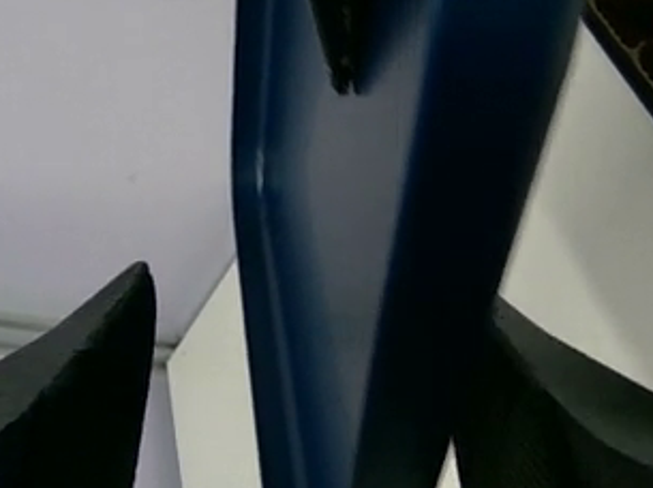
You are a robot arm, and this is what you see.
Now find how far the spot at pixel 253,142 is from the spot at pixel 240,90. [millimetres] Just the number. 18
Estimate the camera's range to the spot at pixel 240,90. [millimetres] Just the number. 272
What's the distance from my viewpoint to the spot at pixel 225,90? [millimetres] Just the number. 654
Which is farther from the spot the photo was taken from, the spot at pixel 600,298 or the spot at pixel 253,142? spot at pixel 600,298
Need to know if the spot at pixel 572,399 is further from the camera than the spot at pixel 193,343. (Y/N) N.
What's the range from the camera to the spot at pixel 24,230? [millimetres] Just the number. 714
